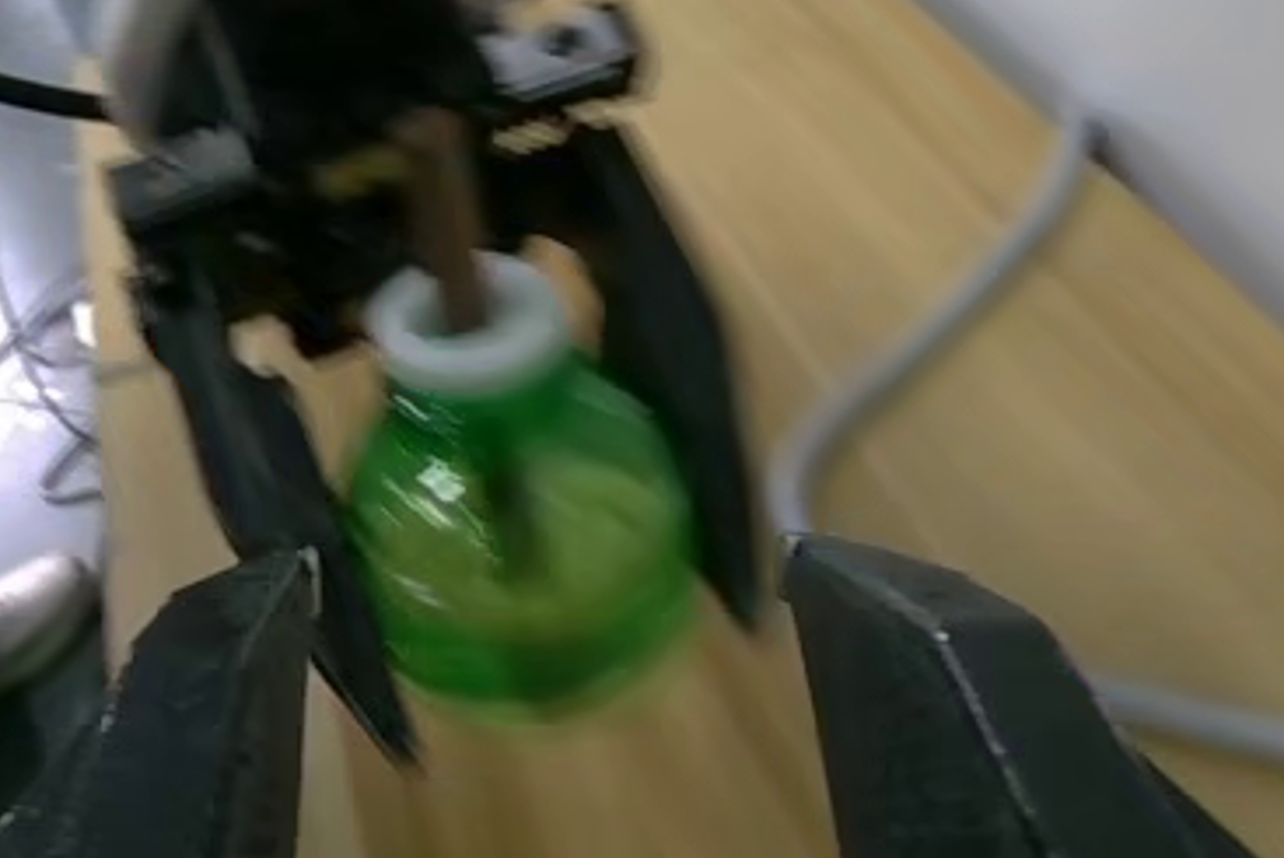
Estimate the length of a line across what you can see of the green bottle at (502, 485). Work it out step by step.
Real size ≈ 3.7 cm
Opposite edges: (355, 535), (657, 434)
Size in pixels = √((657 − 355)² + (535 − 434)²) = 318 px
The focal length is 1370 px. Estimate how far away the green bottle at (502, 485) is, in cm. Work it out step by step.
Distance = focal length × real size ÷ size in pixels = 1370 × 3.7 ÷ 318 = 15.9 cm
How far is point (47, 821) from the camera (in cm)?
6.7
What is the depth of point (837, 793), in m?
0.093
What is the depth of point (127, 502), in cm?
37.6
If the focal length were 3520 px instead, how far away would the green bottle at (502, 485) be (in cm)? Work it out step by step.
Distance = focal length × real size ÷ size in pixels = 3520 × 3.7 ÷ 318 = 41.0 cm
